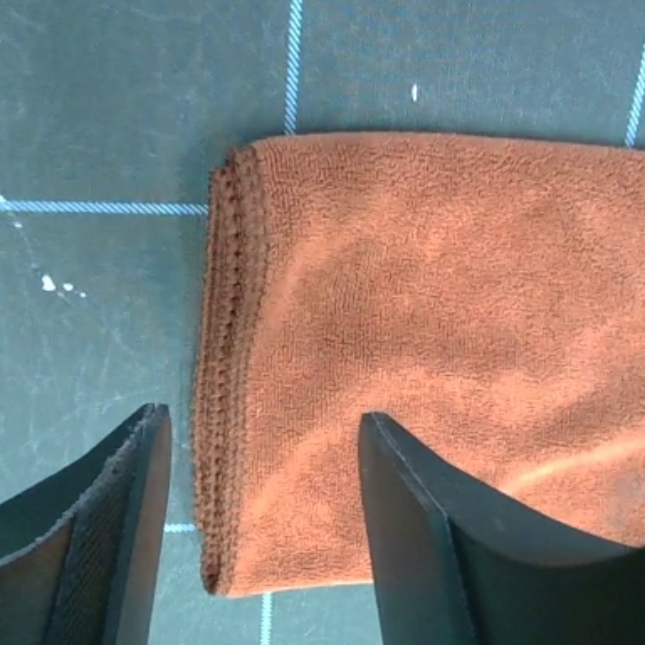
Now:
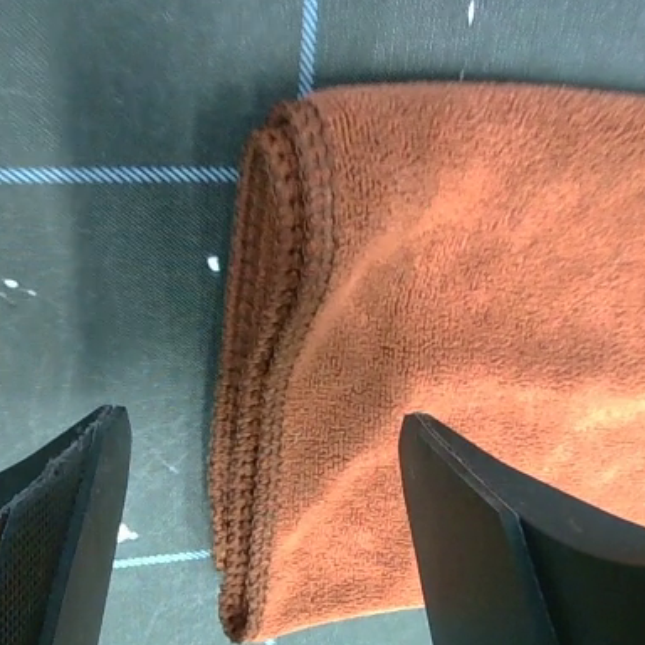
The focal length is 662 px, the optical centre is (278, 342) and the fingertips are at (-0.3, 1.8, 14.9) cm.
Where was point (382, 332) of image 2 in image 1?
[324, 326]
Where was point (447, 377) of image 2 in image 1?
[380, 365]
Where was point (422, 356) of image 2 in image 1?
[358, 347]
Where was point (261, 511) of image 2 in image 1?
[229, 474]
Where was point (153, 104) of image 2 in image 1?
[176, 158]
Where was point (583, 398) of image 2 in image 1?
[503, 389]
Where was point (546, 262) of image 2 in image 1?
[457, 271]
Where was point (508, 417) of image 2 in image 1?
[440, 406]
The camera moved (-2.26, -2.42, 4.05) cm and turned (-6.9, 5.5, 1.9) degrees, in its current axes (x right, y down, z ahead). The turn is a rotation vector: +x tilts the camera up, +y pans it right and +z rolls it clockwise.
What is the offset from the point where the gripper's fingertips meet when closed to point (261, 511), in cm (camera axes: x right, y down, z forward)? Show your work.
Same point in image 1: (229, 474)
Lens distortion: small
With the camera's turn undone = (229, 474) rotated by (6.9, -5.5, -1.9) degrees = (169, 396)
Shift in y = 396 − 511 = -115 px
Pixels from centre = 396 − 342 = 54 px
Depth = (focal length × move down − pixels from centre × move ahead) / shift = (662 × (-2.42) − 54 × 4.05) / (-115) = (-1602.04 − 218.7) / (-115) = -1820.74 / (-115) = 15.8 cm
Right of the camera = (x − centre x) × depth / focal length = (261 − 278) × 15.8 / 662 = -0.4 cm
Down from the camera = (y − centre y) × depth / focal length = (511 − 342) × 15.8 / 662 = 4.0 cm
Offset = (right, down, depth) − fingertips = (-0.4, 4.0, 15.8) − (-0.3, 1.8, 14.9) = (-0.1, 2.2, 0.9) cm
Between the fingers? no
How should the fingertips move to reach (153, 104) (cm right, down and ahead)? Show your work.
Same point in image 1: (176, 158)
Lens distortion: small
With the camera's turn undone = (176, 158) rotated by (6.9, -5.5, -1.9) degrees = (96, 69)
Shift in x = 96 − 153 = -57 px
Pixels from centre = 96 − 278 = -182 px
Depth = (focal length × move right − pixels from centre × move ahead) / shift = (662 × (-2.26) − (-182) × 4.05) / (-57) = (-1496.12 − (-737.1)) / (-57) = -759.02 / (-57) = 13.3 cm
Right of the camera = (x − centre x) × depth / focal length = (153 − 278) × 13.3 / 662 = -2.5 cm
Down from the camera = (y − centre y) × depth / focal length = (104 − 342) × 13.3 / 662 = -4.8 cm
Offset = (right, down, depth) − fingertips = (-2.5, -4.8, 13.3) − (-0.3, 1.8, 14.9) = (-2.2, -6.6, -1.6) cm
Between the fingers? no
